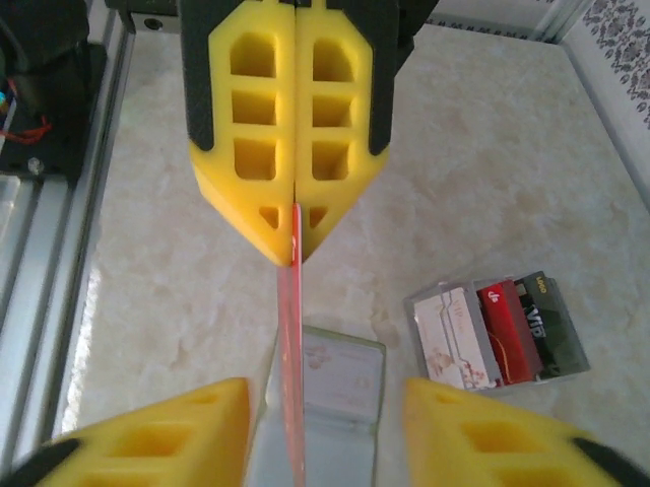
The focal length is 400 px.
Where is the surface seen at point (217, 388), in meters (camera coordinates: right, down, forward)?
(-0.023, 0.030, 0.084)

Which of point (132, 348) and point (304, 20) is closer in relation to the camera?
point (304, 20)

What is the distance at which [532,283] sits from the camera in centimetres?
37.7

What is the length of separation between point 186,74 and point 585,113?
73.2 cm

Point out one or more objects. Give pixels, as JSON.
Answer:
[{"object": "red card", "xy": [291, 335]}]

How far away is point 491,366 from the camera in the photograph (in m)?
0.344

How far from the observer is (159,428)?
0.231 feet

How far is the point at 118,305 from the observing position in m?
0.353

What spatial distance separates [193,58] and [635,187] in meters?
0.698

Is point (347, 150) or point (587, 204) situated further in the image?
point (587, 204)

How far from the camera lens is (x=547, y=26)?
2.434 ft

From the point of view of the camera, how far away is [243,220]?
0.103m

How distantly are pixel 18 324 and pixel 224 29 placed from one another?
0.352m

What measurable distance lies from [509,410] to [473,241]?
42.3 cm

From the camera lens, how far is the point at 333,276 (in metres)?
0.412

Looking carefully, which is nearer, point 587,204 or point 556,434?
point 556,434

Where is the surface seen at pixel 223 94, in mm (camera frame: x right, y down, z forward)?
(-24, -36, 94)

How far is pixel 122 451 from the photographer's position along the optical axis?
0.063 meters
